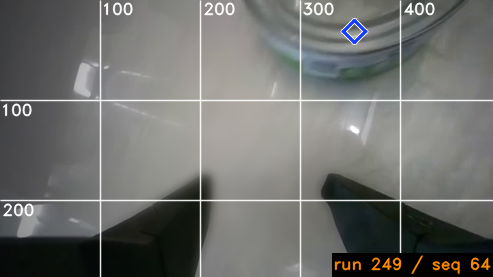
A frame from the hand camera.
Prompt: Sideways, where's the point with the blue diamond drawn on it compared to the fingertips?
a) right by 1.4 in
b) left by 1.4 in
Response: a

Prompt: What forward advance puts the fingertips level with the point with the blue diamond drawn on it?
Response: 0.9 in

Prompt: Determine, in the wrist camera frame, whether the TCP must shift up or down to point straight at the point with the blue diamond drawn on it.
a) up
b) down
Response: a

